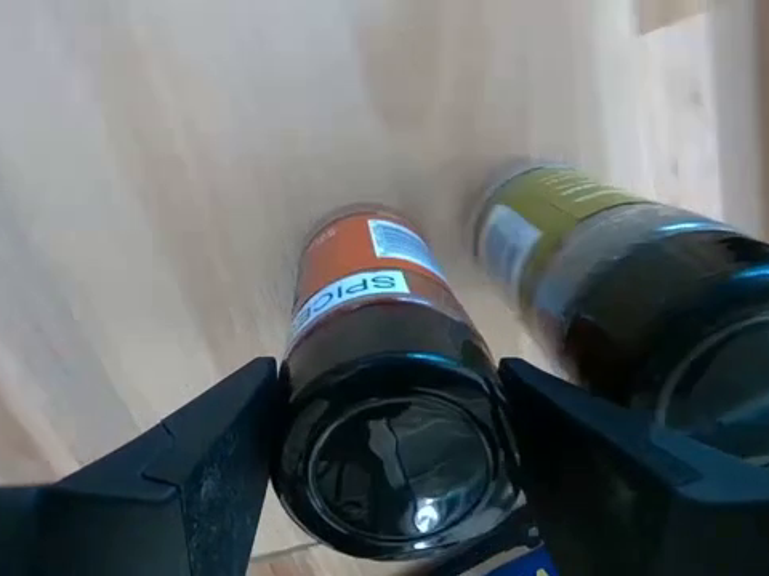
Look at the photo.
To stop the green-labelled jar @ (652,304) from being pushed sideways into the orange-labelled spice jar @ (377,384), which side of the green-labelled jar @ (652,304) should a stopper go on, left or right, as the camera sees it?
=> Left.
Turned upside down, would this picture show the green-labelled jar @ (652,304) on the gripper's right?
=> No.
